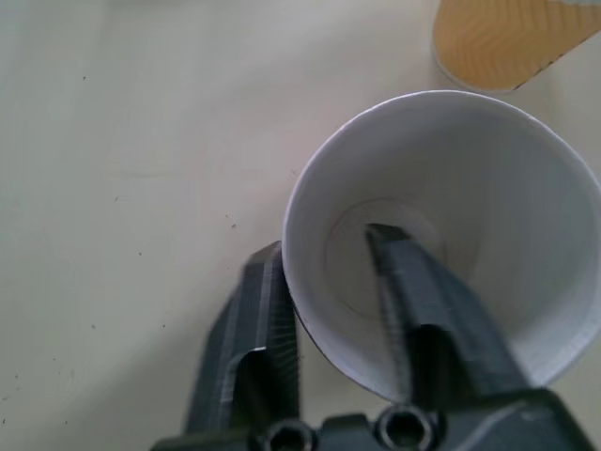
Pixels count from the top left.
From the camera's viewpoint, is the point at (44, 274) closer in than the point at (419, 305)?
no
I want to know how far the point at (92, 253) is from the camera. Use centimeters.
15 centimetres
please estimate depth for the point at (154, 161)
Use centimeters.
16 centimetres
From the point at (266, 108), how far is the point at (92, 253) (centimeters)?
10 centimetres
